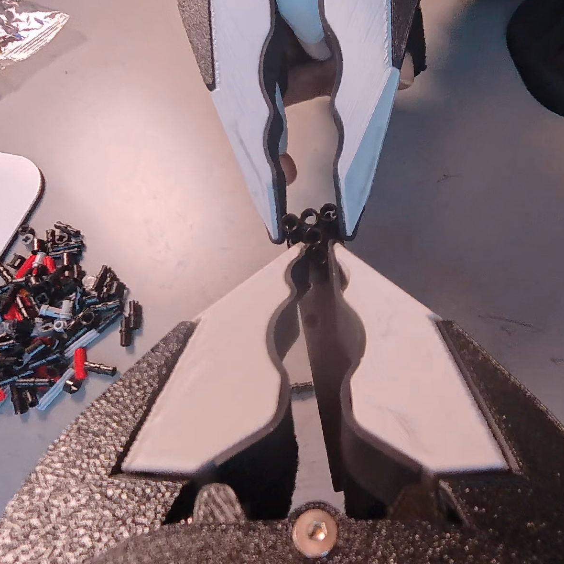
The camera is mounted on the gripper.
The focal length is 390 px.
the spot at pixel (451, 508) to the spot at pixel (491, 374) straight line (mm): 31
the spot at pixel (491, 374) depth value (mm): 77
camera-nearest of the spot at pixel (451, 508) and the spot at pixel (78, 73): spot at pixel (451, 508)
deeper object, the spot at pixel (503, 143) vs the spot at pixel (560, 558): spot at pixel (503, 143)
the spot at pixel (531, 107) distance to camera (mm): 249
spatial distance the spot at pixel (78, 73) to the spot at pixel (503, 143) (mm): 317
